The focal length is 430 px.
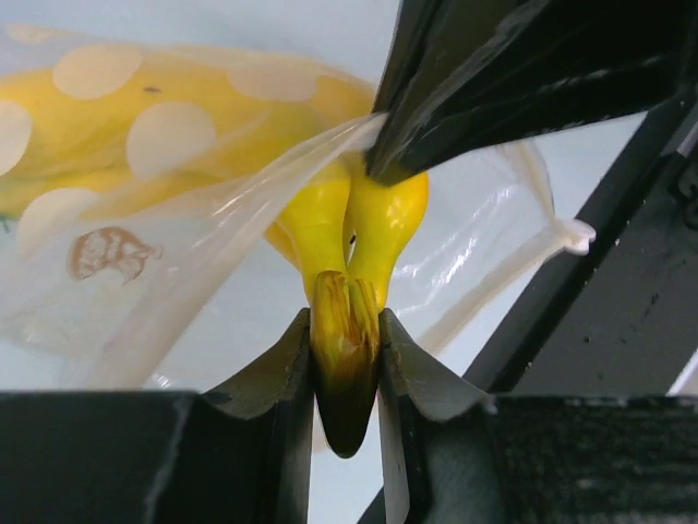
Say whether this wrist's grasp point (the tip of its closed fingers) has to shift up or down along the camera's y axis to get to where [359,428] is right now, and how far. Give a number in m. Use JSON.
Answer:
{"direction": "down", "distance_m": 0.028}

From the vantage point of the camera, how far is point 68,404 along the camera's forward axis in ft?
0.11

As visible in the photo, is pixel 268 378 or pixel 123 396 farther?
pixel 268 378

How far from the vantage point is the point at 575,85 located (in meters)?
0.10

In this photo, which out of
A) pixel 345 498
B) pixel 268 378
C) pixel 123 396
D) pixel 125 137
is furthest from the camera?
pixel 345 498

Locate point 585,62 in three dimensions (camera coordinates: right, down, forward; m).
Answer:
(0.051, -0.044, 0.092)

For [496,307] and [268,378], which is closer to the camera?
[268,378]

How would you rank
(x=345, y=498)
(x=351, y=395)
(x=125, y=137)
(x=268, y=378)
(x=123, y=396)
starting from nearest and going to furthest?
(x=123, y=396) → (x=268, y=378) → (x=351, y=395) → (x=125, y=137) → (x=345, y=498)

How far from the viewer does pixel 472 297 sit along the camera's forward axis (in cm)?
36.8

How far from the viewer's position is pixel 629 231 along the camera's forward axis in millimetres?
378

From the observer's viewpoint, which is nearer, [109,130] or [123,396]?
[123,396]

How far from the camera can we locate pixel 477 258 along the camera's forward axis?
36.9 cm

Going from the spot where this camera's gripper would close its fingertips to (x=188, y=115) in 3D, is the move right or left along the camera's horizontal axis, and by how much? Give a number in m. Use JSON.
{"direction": "left", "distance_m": 0.058}

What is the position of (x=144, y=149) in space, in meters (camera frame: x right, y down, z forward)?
(-0.077, -0.043, 0.156)

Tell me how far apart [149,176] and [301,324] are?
0.290 ft

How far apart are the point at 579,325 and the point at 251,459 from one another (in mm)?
387

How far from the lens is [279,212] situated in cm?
13.7

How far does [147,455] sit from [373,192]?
116 millimetres

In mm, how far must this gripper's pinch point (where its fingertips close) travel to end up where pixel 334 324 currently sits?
34

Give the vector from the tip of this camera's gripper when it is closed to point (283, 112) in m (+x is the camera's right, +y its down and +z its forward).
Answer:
(-0.023, -0.072, 0.003)

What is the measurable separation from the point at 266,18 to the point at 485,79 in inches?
12.66

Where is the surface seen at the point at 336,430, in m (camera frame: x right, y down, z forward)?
(-0.005, 0.046, 0.118)

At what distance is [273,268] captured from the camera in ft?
1.17

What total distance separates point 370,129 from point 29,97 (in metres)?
0.13

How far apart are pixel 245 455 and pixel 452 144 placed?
97 millimetres

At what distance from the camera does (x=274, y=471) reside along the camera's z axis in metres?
0.07

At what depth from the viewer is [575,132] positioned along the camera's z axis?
14.82 inches
